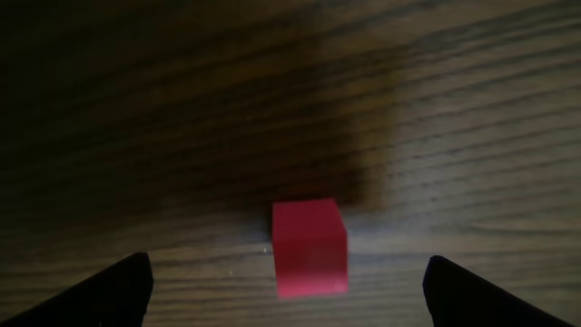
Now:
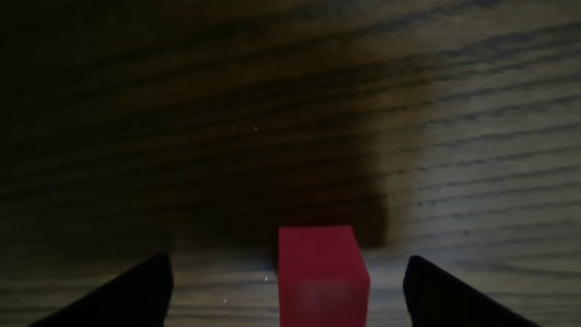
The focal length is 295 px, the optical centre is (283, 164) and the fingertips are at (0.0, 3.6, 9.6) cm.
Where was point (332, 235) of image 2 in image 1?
[318, 208]
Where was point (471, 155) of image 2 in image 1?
[430, 131]
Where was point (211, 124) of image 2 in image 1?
[210, 117]
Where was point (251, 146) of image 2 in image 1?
[245, 134]
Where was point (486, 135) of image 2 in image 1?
[440, 114]
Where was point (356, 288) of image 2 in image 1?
[337, 247]
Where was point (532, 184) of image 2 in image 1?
[485, 154]
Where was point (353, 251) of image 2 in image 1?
[336, 220]
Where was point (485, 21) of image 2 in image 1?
[428, 18]
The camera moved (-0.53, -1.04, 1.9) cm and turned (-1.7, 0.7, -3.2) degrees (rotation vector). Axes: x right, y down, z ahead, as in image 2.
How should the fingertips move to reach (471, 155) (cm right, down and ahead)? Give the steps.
Match in image 1: (430, 131)
Lens distortion: small
Without the rotation = (430, 131) rotated by (1.7, -0.7, 3.2) degrees = (428, 130)
Shift in x = 428 − 471 = -43 px
Pixels from centre = 428 − 283 = 145 px
Depth = (focal length × move right − pixels from centre × move ahead) / shift = (295 × (-0.53) − 145 × 1.9) / (-43) = (-156.35 − 275.5) / (-43) = -431.85 / (-43) = 10.0 cm
Right of the camera = (x − centre x) × depth / focal length = (471 − 283) × 10.0 / 295 = 6.4 cm
Down from the camera = (y − centre y) × depth / focal length = (155 − 164) × 10.0 / 295 = -0.3 cm
From the fingertips = (right, down, depth) − fingertips = (6.4, -0.3, 10.0) − (0.0, 3.6, 9.6) = (6.4, -3.9, 0.4) cm
Between the fingers? no
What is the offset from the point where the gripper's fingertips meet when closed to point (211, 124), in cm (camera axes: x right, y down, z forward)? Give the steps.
Match in image 1: (210, 117)
Lens distortion: small
Without the rotation = (210, 117) rotated by (1.7, -0.7, 3.2) degrees = (209, 104)
Shift in y = 104 − 124 = -20 px
Pixels from centre = 104 − 164 = -60 px
Depth = (focal length × move down − pixels from centre × move ahead) / shift = (295 × (-1.04) − (-60) × 1.9) / (-20) = (-306.8 − (-114)) / (-20) = -192.8 / (-20) = 9.6 cm
Right of the camera = (x − centre x) × depth / focal length = (211 − 283) × 9.6 / 295 = -2.3 cm
Down from the camera = (y − centre y) × depth / focal length = (124 − 164) × 9.6 / 295 = -1.3 cm
From the fingertips = (right, down, depth) − fingertips = (-2.3, -1.3, 9.6) − (0.0, 3.6, 9.6) = (-2.3, -4.9, 0.0) cm
Between the fingers? no
